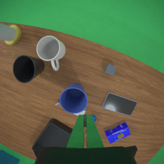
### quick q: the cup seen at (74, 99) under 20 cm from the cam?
No.

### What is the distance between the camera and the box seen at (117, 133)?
41.3 cm.

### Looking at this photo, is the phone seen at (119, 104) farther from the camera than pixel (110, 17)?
No.

